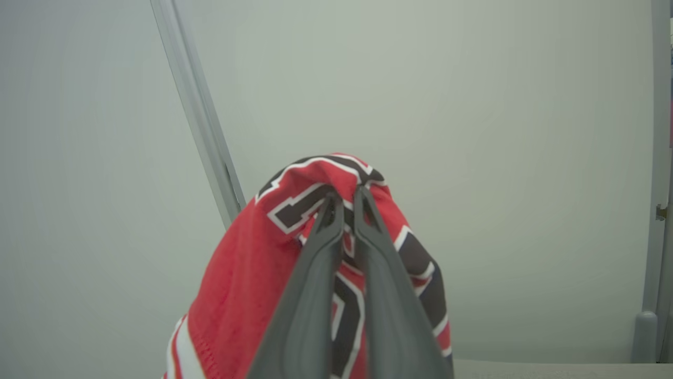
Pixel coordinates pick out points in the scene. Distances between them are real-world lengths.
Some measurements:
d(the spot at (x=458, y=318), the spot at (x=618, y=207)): 43cm
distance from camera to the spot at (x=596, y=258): 52cm
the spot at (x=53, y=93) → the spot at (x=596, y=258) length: 111cm
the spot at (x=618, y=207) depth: 48cm
